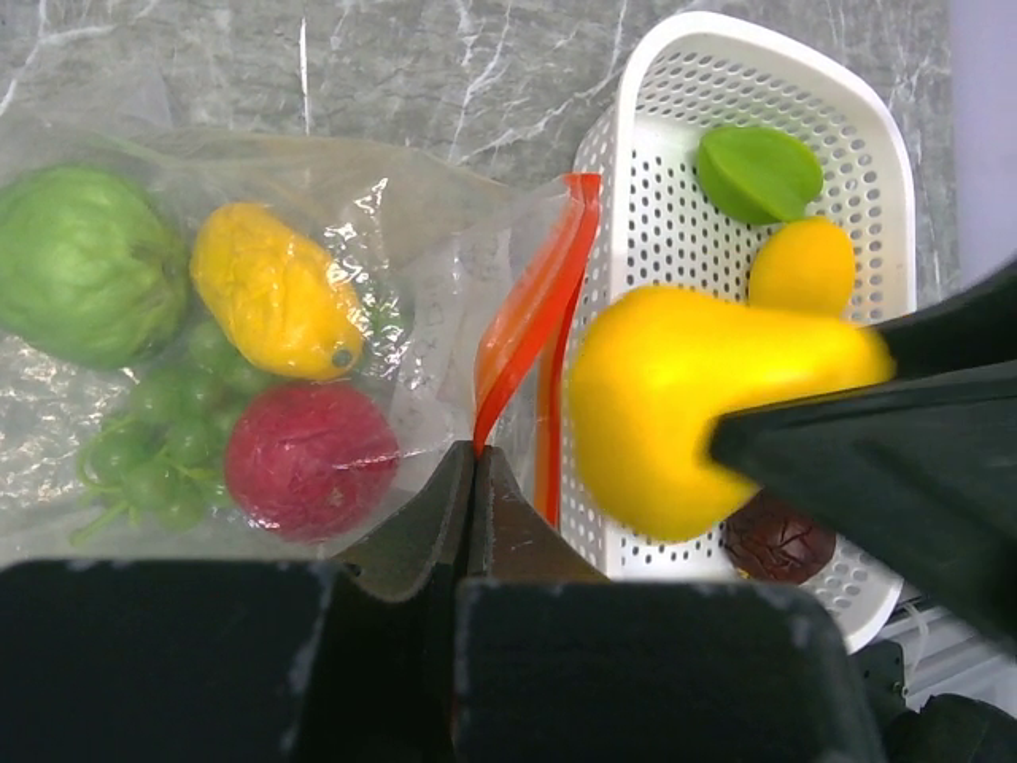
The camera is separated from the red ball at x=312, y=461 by 25.8 cm.
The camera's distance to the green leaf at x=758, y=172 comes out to 39.9 cm.
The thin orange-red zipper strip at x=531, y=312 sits 14.1 cm from the camera.
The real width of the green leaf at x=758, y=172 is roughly 8.8 cm.
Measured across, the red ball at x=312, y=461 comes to 7.3 cm.
